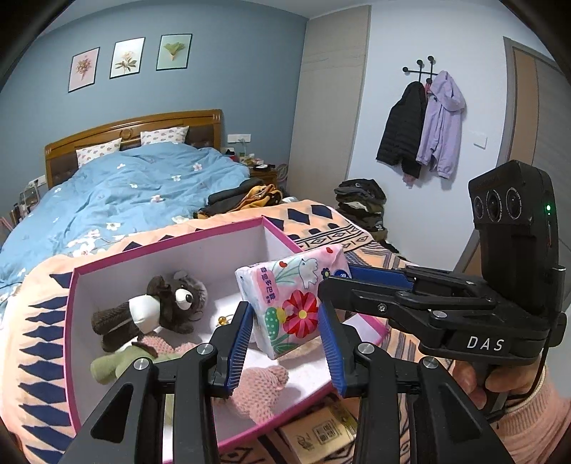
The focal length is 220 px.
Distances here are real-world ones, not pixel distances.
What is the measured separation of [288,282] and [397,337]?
277 mm

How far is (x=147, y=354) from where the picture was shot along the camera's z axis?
0.165 metres

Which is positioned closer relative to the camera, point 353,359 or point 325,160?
point 353,359

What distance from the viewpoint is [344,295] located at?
11.8 centimetres

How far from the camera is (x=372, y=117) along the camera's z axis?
4.652 feet

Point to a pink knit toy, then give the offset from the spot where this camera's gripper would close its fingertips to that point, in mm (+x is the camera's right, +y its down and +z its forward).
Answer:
(257, 389), offset (-26, 89, 38)

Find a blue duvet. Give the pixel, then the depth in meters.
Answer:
(136, 193), 0.907 meters

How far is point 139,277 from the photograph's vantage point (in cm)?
25.3

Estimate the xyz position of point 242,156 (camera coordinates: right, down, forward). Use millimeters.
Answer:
(-469, -992, 2117)

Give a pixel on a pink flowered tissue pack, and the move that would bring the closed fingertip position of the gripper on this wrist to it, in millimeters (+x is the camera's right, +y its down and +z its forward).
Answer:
[293, 282], offset (4, -17, -8)

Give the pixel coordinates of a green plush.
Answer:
(114, 364)

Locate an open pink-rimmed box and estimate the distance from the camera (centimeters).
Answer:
(171, 246), 26.4 centimeters

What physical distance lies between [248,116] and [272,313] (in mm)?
2298

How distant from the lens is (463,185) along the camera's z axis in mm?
1003

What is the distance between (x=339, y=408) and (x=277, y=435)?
0.074 m

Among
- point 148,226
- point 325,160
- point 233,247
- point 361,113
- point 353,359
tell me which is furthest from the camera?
point 325,160

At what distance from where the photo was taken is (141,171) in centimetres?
108.9

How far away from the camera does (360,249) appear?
49.0 cm

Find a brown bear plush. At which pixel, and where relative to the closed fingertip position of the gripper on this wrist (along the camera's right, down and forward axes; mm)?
[161, 307], offset (-152, 33, 99)

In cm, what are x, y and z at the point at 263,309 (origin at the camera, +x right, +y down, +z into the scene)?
(-1.2, 3.0, 11.2)

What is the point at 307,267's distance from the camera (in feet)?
0.429

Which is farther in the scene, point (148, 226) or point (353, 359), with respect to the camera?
point (148, 226)

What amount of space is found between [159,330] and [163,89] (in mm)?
2078
